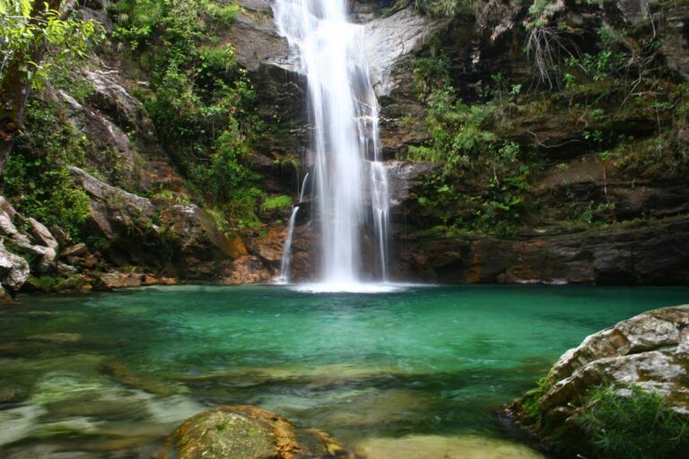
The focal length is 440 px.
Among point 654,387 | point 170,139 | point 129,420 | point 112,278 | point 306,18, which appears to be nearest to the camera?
point 654,387

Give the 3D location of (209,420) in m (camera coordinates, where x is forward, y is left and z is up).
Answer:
(2.61, 0.79, -1.12)

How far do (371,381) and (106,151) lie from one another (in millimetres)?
11982

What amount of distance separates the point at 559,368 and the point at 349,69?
17.0 metres

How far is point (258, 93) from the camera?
16.8 meters

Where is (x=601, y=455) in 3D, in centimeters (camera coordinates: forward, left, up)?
(237, -137, -121)

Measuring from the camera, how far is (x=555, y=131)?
14.1 meters

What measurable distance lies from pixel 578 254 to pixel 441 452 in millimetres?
11329

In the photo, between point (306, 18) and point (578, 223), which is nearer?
point (578, 223)

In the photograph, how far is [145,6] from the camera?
17.2 m

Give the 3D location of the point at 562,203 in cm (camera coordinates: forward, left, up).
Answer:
(1328, -649, 76)

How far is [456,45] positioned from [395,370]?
52.1 feet

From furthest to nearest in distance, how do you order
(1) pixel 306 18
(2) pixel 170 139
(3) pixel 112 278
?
(1) pixel 306 18 → (2) pixel 170 139 → (3) pixel 112 278

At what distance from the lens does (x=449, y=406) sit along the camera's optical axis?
11.3 ft

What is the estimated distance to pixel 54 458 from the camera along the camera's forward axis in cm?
249

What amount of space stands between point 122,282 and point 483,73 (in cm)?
1421

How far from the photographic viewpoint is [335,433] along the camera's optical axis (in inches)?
116

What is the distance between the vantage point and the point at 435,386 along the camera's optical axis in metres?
3.96

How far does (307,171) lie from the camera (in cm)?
1572

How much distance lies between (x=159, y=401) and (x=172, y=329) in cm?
311

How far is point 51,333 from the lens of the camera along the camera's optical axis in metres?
5.59

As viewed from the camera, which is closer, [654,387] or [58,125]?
[654,387]

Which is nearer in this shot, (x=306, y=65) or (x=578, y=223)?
(x=578, y=223)
